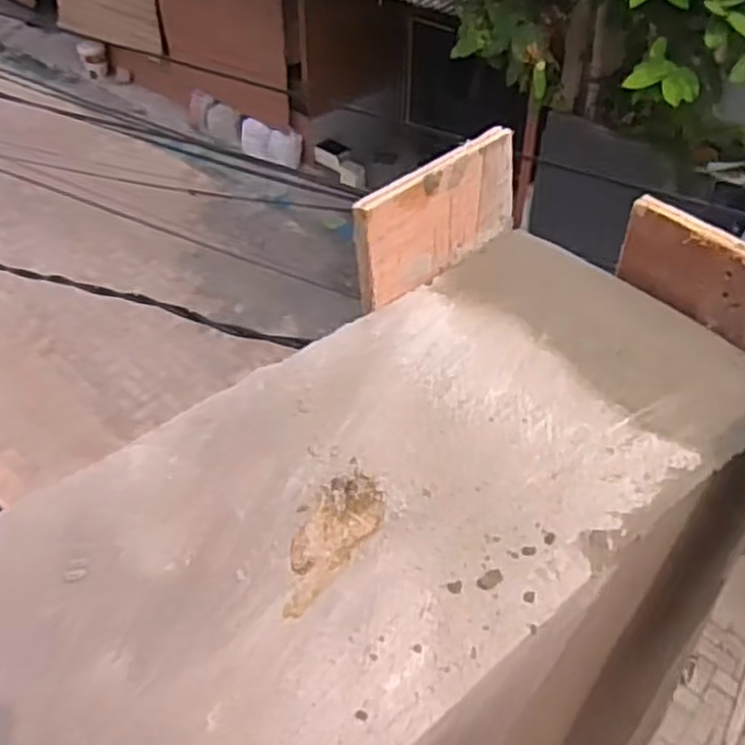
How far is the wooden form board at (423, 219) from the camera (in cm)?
35.7
